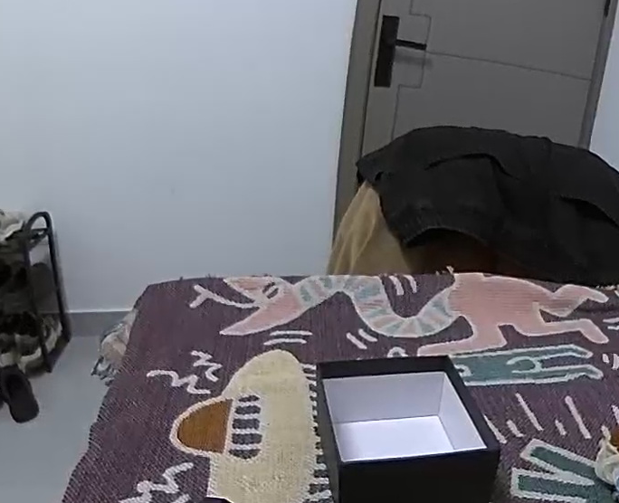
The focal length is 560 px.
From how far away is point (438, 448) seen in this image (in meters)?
0.396

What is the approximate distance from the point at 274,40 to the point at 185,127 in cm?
39.3

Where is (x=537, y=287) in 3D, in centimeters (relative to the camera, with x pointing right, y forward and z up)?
(28.2, 65.1, -4.2)

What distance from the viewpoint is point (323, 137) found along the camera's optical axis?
1.835 metres

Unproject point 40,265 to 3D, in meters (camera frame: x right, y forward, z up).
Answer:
(-0.971, 1.822, -0.012)

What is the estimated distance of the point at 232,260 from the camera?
77.62 inches

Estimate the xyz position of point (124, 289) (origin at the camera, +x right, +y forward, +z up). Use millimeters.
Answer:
(-692, 1983, -114)

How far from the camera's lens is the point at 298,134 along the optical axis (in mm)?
1828

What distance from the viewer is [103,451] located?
38.1 centimetres

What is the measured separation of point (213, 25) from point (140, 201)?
2.028 ft

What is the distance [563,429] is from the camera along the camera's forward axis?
416 mm

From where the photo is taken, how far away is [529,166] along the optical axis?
0.853 meters

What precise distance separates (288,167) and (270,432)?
1502 mm

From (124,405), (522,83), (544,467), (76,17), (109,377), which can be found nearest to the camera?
(544,467)

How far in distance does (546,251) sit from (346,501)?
2.046 feet

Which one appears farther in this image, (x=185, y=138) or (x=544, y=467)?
(x=185, y=138)

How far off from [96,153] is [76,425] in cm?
86.6

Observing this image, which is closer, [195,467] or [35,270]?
[195,467]

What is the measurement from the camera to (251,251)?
6.454 feet

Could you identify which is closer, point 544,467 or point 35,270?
point 544,467

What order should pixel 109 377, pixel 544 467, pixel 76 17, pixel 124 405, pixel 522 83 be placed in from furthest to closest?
1. pixel 522 83
2. pixel 76 17
3. pixel 109 377
4. pixel 124 405
5. pixel 544 467

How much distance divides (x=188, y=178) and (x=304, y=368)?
1.455 m

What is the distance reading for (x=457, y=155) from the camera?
85.0 centimetres
